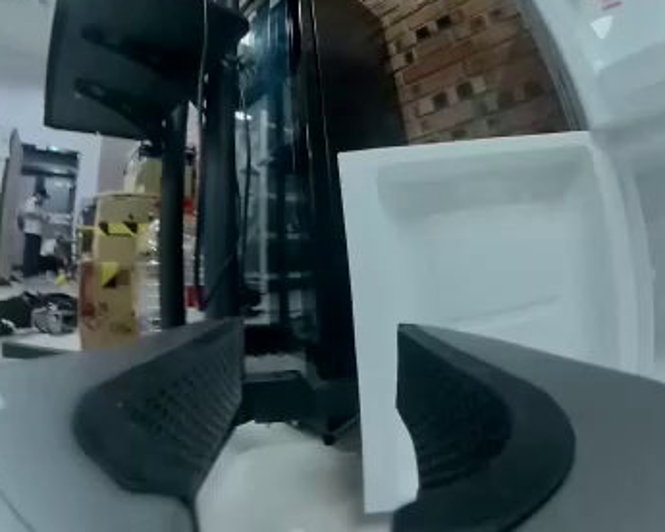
Which is further into the scene, pixel (x=500, y=89) or pixel (x=421, y=159)?
pixel (x=500, y=89)
If you measured straight from pixel (x=500, y=89) to pixel (x=182, y=238) with a ruler, what would you get?
809 millimetres
distance camera pixel (x=461, y=103)
650 millimetres
Depth-wise, which is further back, pixel (x=392, y=207) or pixel (x=426, y=132)?
pixel (x=426, y=132)
Estimate the true distance between pixel (x=87, y=33) and pixel (x=392, y=207).
448 millimetres
What is the depth value of pixel (x=87, y=33)?
226 millimetres
Calculate the distance from pixel (x=421, y=159) to pixel (x=461, y=103).
581 millimetres
Give me the range from the camera to pixel (x=182, y=238).
523 millimetres
